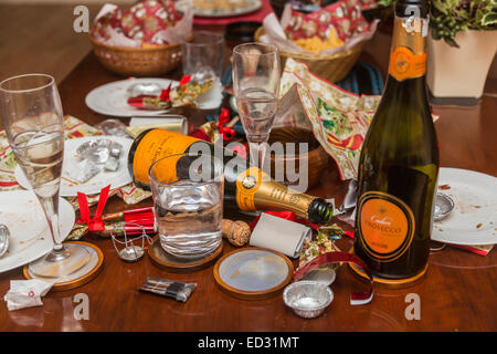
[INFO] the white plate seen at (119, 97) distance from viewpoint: 1603 mm
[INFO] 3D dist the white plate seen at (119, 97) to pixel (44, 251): 560 mm
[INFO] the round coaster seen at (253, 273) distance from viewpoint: 1071 mm
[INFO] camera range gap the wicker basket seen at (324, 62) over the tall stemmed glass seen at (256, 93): 371 mm
